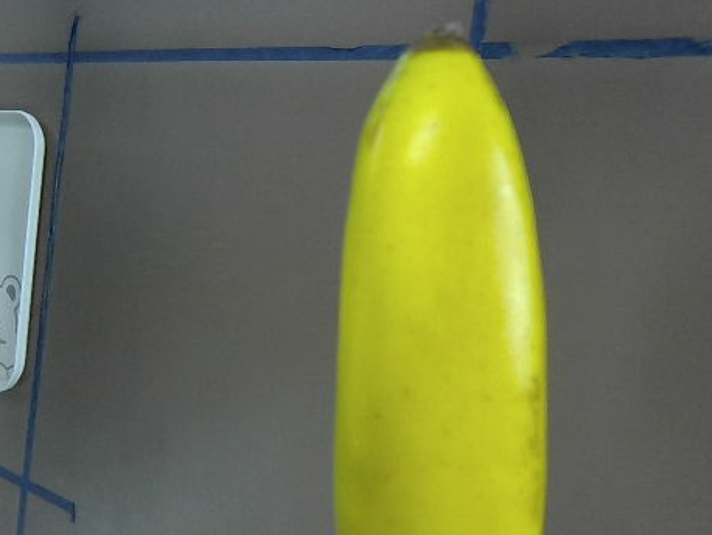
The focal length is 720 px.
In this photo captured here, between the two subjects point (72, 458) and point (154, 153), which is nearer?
point (154, 153)

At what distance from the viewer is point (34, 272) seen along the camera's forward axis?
0.68 meters

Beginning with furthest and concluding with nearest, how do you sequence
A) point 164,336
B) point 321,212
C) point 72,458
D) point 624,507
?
point 72,458, point 164,336, point 321,212, point 624,507

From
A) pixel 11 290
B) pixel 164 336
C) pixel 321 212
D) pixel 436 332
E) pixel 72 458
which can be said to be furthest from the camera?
pixel 11 290

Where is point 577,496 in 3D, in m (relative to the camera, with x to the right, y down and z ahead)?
(0.124, 0.129, 0.403)

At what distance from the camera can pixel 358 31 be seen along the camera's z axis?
48.8 cm

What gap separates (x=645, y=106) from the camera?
386mm

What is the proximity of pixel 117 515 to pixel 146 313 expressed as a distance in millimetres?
174

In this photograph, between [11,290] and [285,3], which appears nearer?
[285,3]

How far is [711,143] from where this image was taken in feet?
1.21

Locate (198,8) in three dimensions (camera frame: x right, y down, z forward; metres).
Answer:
(-0.125, -0.205, 0.569)

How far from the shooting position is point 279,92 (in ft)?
1.72

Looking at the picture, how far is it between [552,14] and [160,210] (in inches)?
13.36

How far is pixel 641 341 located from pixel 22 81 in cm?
60.8

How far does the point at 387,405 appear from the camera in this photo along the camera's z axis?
0.12 metres

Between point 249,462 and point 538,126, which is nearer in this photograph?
point 538,126

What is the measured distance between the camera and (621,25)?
393 millimetres

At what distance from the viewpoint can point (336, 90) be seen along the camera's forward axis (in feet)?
1.63

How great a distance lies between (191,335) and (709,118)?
392 mm

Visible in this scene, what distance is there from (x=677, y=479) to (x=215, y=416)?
0.33 metres

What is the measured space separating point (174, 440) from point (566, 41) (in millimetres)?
411

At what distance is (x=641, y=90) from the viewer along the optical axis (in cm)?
38.7

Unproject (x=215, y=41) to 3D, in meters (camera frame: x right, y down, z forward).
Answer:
(-0.109, -0.176, 0.559)
